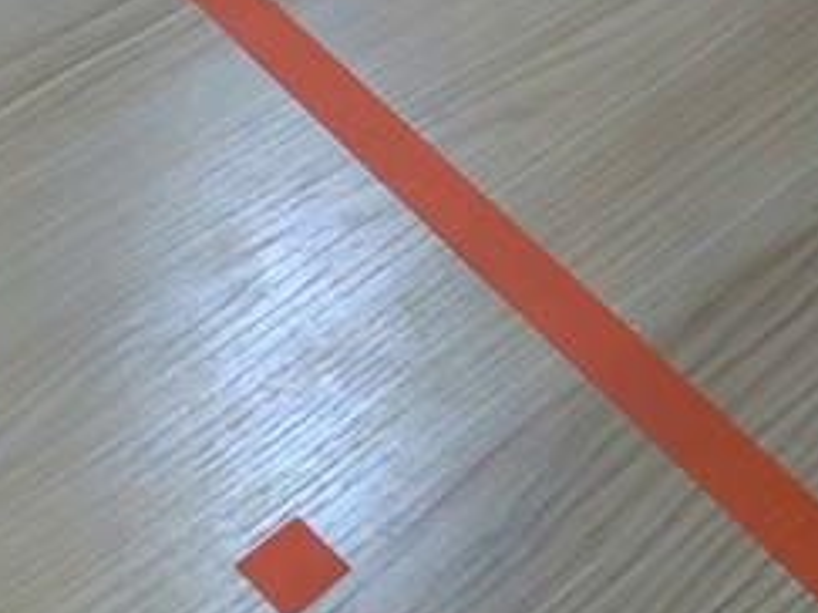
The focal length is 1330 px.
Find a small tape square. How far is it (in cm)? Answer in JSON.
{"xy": [294, 570], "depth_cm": 31.7}
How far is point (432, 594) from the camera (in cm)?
31.3
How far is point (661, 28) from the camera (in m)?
0.416
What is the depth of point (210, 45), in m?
0.417
